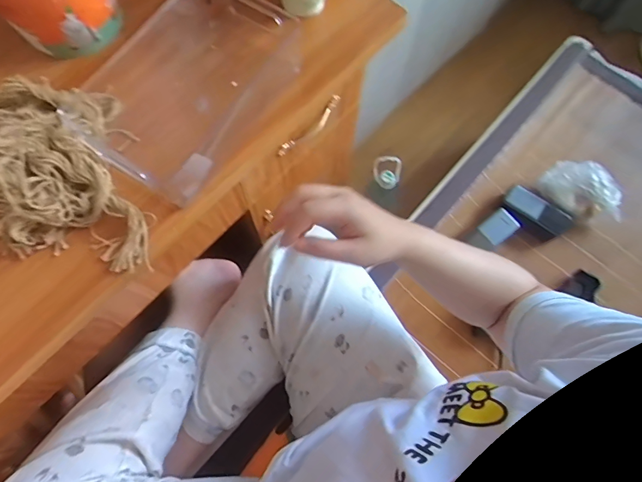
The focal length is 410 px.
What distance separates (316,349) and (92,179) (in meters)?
0.360

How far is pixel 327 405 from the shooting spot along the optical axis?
587 mm

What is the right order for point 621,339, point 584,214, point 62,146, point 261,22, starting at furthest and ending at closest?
point 584,214 > point 261,22 > point 62,146 > point 621,339

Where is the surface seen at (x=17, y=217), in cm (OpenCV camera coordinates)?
(-31.8, -2.5, 43.2)

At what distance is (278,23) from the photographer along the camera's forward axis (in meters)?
0.508

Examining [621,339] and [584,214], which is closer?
[621,339]

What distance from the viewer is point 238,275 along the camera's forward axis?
29.59 inches

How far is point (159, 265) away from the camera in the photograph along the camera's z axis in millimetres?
574

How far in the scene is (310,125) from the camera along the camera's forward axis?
0.637 meters

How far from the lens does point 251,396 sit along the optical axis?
628 mm

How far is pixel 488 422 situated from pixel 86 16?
2.051 ft

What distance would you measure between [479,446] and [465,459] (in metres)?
0.016

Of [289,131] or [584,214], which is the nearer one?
[289,131]

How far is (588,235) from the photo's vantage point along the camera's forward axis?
2.632 feet

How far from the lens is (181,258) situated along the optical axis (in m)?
0.603

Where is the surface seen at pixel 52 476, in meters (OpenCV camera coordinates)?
(-0.308, 0.270, 0.471)

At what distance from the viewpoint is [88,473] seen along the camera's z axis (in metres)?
0.484

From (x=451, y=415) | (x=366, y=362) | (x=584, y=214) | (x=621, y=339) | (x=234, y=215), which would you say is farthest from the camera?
(x=584, y=214)

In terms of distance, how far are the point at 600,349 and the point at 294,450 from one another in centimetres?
36.4

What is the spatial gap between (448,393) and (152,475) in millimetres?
414

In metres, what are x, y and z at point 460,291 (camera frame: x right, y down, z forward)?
(0.160, 0.058, 0.472)

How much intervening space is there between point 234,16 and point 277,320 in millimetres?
417

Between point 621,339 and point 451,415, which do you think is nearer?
point 621,339
